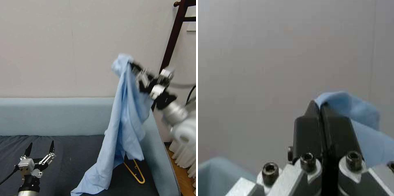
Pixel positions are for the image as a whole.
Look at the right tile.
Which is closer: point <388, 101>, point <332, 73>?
point <388, 101>

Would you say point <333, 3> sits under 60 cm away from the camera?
No

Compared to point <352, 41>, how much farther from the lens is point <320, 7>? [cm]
11.2

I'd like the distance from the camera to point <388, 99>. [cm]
61.1

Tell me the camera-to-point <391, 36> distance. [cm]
61.6

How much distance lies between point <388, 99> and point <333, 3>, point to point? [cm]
36.5

